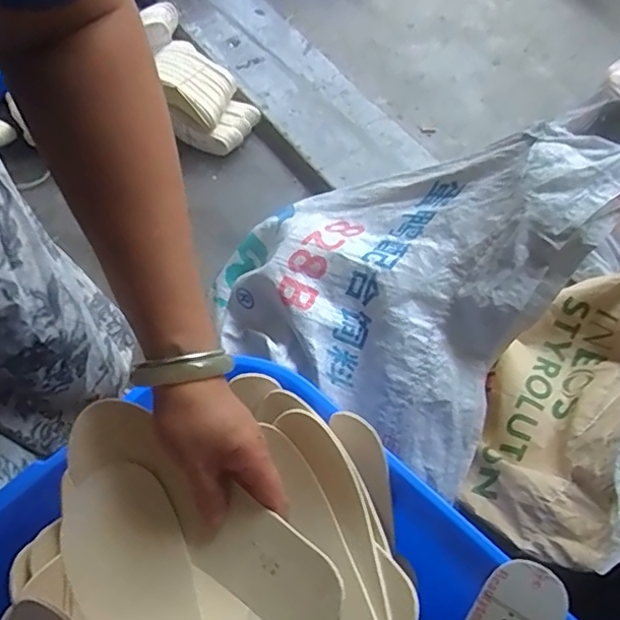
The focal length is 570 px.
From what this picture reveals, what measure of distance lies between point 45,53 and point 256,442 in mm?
263

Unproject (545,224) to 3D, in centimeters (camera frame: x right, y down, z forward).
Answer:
(24.2, -8.8, 58.5)

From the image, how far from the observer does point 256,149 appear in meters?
1.588

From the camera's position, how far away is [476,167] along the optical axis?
66.9 centimetres

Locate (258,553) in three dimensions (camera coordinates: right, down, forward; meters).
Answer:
(-0.035, 0.168, 0.386)

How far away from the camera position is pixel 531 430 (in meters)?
0.644

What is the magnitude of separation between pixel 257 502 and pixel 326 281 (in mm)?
338

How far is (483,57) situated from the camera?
1830 mm

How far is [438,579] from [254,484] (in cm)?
21.5

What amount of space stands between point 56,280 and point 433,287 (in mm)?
446

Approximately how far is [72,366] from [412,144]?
3.532ft

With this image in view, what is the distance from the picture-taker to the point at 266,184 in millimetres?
1561

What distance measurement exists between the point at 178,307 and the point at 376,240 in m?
0.364

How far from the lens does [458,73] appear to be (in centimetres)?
181.8

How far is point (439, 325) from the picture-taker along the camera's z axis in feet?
2.110

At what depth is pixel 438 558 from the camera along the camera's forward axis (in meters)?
0.484

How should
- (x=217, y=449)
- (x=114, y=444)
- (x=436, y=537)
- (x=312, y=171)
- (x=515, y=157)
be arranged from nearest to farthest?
(x=217, y=449) < (x=114, y=444) < (x=436, y=537) < (x=515, y=157) < (x=312, y=171)

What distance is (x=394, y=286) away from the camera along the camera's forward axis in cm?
64.5

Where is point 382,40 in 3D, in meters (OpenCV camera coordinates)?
(0.237, -0.869, 1.901)

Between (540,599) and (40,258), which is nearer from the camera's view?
(540,599)

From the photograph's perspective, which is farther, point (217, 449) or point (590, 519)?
point (590, 519)

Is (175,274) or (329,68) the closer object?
(175,274)

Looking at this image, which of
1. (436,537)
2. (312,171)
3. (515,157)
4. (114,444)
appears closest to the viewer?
(114,444)
